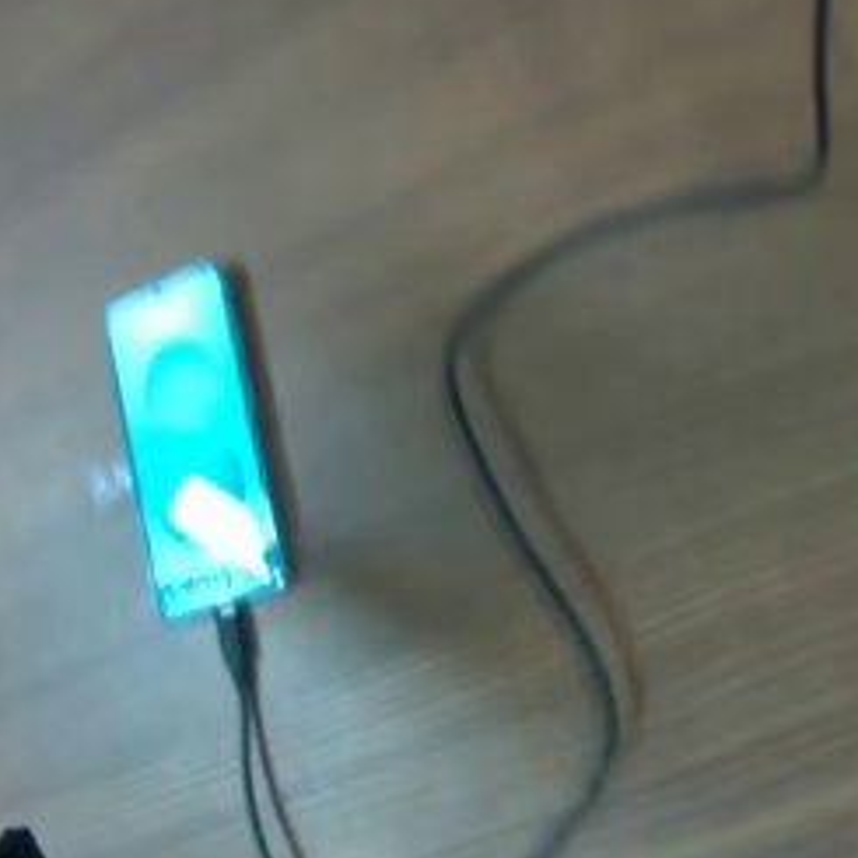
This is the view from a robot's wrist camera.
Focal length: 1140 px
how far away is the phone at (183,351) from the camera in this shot ~19.7 inches.
